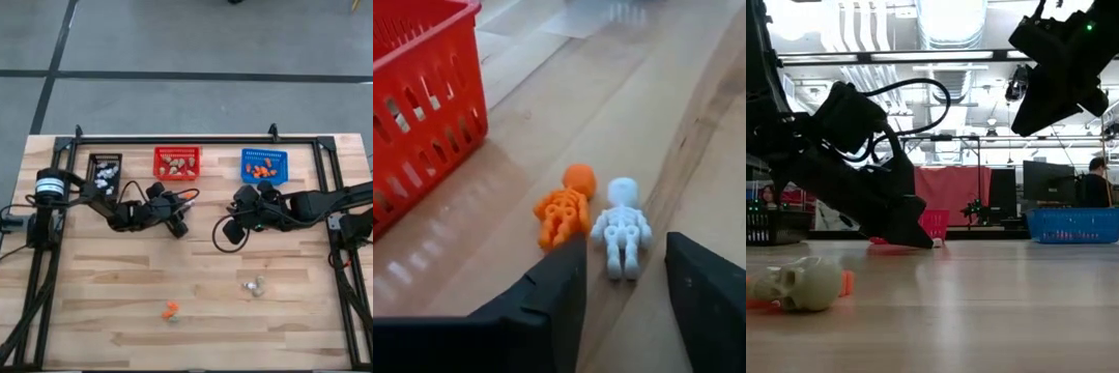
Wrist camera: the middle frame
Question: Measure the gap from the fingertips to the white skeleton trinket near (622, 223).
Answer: 8mm

